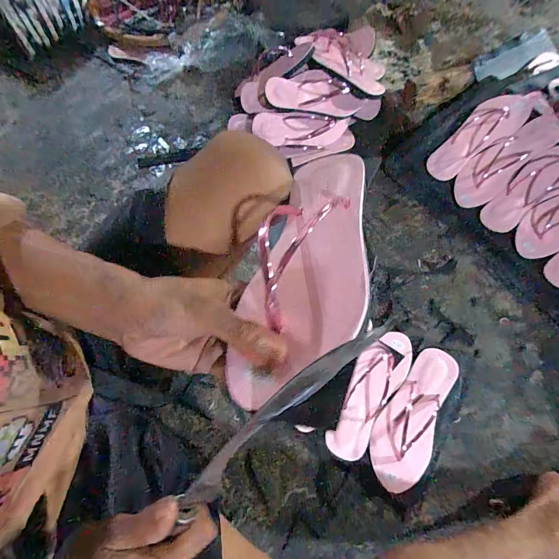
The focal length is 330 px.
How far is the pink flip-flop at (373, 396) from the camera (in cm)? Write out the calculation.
Opposite edges: (401, 333), (334, 454)
Real size ≈ 25.2 cm
Size in the image = √((401 - 334)² + (454 - 333)²) = 138 px
Depth = focal length · real size / size in the image = 330 · 25.2 / 138 = 60.3 cm
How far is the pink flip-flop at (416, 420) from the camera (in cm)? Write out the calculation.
Opposite edges: (435, 348), (388, 491)
Real size ≈ 26.6 cm
Size in the image = √((435 - 388)² + (491 - 348)²) = 151 px
Depth = focal length · real size / size in the image = 330 · 26.6 / 151 = 58.1 cm
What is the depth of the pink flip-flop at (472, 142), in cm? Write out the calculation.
Opposite edges: (427, 170), (528, 96)
Real size ≈ 27.6 cm
Size in the image = √((528 - 427)² + (170 - 96)²) = 125 px
Depth = focal length · real size / size in the image = 330 · 27.6 / 125 = 72.9 cm
